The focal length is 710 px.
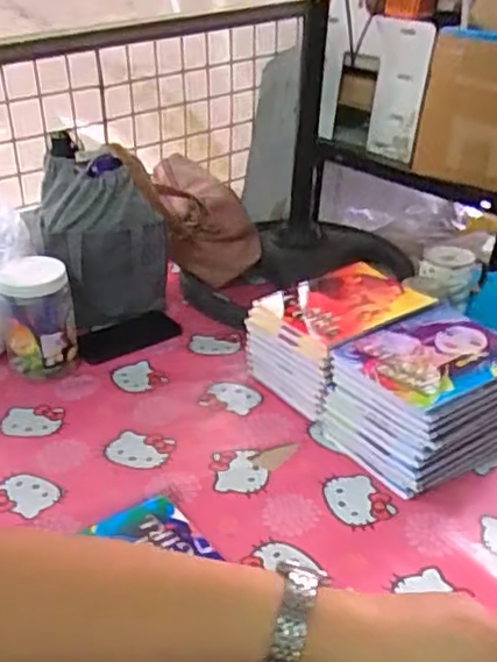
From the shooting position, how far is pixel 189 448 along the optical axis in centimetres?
88.0

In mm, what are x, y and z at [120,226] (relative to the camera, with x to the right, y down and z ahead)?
(-194, -154, 1080)

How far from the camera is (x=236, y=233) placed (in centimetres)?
119.0

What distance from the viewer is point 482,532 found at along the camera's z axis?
0.783 m

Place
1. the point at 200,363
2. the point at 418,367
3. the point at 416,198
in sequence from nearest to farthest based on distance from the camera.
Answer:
the point at 418,367 < the point at 200,363 < the point at 416,198

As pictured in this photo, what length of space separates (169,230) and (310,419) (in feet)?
1.304

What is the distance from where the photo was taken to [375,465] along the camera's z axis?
850 millimetres

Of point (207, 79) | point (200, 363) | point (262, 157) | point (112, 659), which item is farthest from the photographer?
point (262, 157)

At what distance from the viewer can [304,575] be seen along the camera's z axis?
1.226 ft

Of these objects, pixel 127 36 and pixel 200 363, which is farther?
pixel 127 36

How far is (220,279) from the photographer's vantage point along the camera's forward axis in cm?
123.4

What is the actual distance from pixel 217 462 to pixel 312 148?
75.7 centimetres

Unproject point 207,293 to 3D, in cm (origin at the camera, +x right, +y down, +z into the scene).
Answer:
(-7.2, -6.0, 122.7)

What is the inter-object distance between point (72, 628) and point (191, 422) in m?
0.587

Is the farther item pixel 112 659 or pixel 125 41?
pixel 125 41

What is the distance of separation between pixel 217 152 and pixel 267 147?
0.143 m

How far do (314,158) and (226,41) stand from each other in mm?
261

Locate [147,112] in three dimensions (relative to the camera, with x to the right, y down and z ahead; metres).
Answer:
(-0.178, -0.372, 1.268)

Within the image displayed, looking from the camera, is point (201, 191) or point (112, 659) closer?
point (112, 659)

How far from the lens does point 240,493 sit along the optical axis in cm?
81.6

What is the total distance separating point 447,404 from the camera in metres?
0.789

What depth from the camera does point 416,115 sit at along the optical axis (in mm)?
1286

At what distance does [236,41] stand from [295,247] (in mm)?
392
